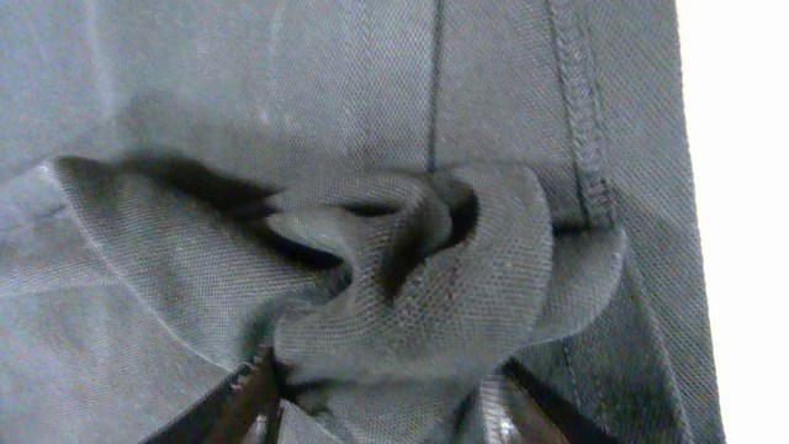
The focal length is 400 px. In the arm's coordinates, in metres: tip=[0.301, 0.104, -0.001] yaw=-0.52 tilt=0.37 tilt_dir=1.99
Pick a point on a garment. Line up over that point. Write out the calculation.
Garment: at (363, 184)
Where the gripper would land: (389, 367)
Error right in the picture ≈ -0.006 m
Error up in the picture ≈ 0.044 m
Picture right, in the arm's axes = (cos(yaw), sin(yaw)) = (cos(-0.52), sin(-0.52)) = (0.868, -0.497)
Picture up, in the arm's axes = (-sin(yaw), cos(yaw)) = (0.497, 0.868)
Move = error right * picture right + error up * picture up = -0.006 * (0.868, -0.497) + 0.044 * (0.497, 0.868) = (0.017, 0.041) m
Target = tip + move = (0.301, 0.104) + (0.017, 0.041) = (0.318, 0.145) m
Length of the move = sqrt(0.017^2 + 0.041^2) = 0.044 m
Lined up already (within 0.02 m)? 0.044 >= 0.02, so no
